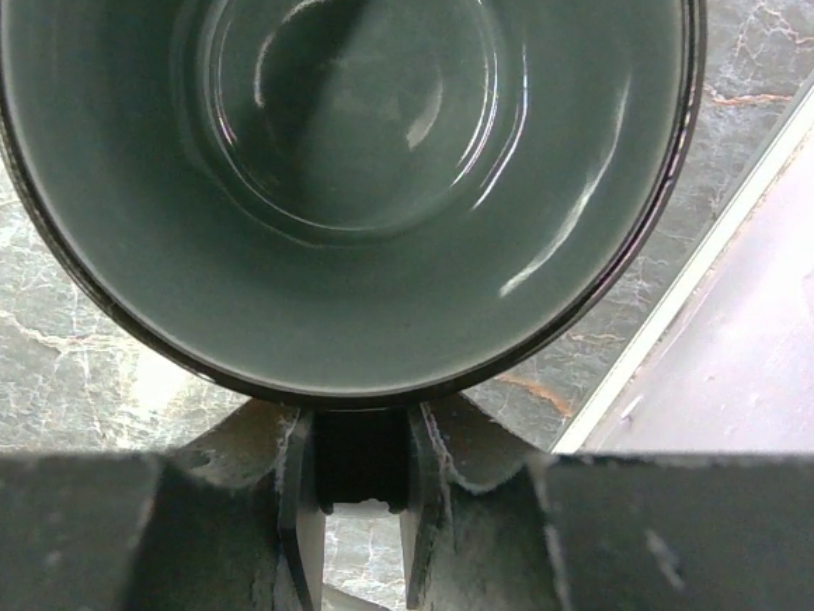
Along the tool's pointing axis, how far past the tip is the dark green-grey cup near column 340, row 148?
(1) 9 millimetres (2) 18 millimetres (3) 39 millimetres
(3) 39 millimetres
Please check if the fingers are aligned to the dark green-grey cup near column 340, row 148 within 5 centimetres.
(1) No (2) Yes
(2) Yes
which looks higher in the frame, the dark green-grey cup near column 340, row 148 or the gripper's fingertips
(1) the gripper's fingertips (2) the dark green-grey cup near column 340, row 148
(2) the dark green-grey cup near column 340, row 148
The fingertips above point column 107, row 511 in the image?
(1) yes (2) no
(1) yes
